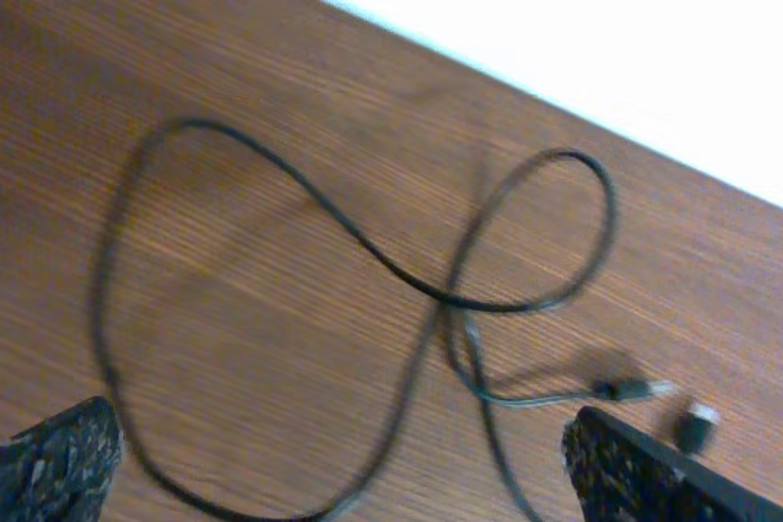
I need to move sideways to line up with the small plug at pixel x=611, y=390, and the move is twelve centimetres to the right.
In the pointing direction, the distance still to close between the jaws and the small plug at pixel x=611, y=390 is nine centimetres.
